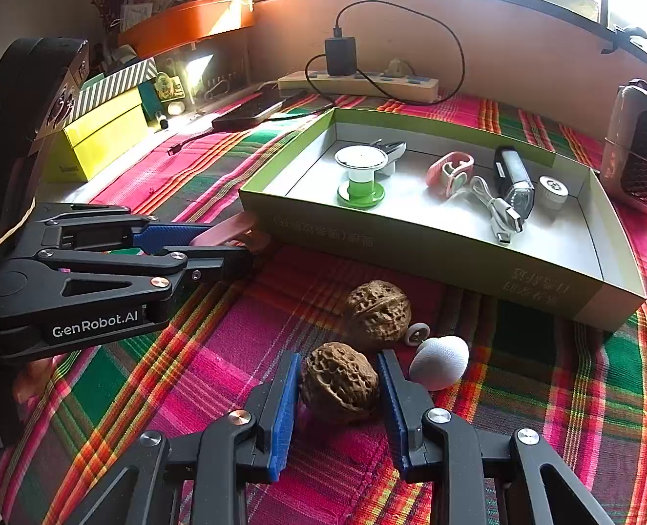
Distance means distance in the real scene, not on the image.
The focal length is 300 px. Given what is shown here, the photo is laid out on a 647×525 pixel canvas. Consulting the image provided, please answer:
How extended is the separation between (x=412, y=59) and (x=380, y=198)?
403 millimetres

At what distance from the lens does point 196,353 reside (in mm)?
136

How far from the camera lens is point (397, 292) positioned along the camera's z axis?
4.92 inches

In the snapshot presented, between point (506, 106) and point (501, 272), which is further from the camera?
point (506, 106)

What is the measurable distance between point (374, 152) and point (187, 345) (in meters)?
0.162

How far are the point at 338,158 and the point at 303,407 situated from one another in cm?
14.5

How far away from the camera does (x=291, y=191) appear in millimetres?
218

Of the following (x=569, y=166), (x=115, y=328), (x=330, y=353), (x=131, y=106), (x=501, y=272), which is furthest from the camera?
(x=131, y=106)

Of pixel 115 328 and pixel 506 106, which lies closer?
pixel 115 328

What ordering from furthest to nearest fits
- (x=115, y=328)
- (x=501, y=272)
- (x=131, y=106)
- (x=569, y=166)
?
(x=131, y=106), (x=569, y=166), (x=501, y=272), (x=115, y=328)

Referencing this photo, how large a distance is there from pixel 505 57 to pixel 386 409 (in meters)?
0.536

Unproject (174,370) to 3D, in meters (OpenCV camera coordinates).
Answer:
(-0.075, 0.052, 0.130)

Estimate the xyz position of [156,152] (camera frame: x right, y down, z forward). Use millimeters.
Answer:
(-225, -151, 341)

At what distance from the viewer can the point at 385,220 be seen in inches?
5.39

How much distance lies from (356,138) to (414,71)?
30.6cm

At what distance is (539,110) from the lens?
364 millimetres

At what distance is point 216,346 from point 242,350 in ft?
0.049

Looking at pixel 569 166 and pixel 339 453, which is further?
pixel 569 166

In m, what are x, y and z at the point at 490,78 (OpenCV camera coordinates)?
(0.273, -0.317, 0.379)

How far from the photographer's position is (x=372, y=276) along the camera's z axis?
158 millimetres

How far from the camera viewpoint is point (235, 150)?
0.293 metres

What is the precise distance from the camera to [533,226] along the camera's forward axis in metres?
0.174

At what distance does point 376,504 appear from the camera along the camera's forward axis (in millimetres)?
83
